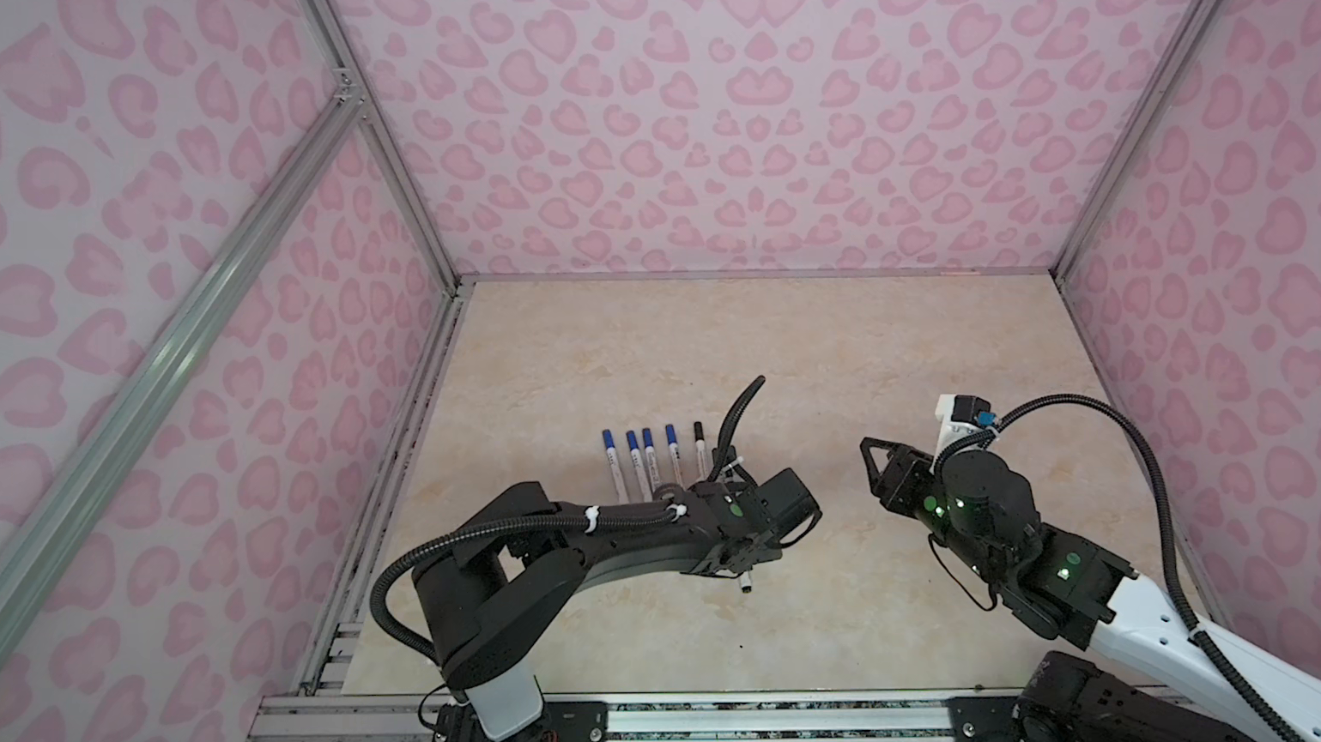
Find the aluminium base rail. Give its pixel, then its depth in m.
(789, 732), 0.762 m
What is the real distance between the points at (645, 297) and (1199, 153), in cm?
89.9
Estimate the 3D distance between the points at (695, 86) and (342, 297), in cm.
61.6
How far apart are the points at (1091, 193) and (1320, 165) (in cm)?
38.6
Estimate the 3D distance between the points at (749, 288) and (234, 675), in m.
0.911
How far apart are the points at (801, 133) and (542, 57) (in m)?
0.412
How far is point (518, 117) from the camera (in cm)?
101.4
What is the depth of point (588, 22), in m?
0.909
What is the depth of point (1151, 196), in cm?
102.8
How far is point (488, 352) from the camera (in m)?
1.132
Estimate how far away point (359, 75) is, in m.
0.933
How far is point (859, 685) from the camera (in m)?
0.789
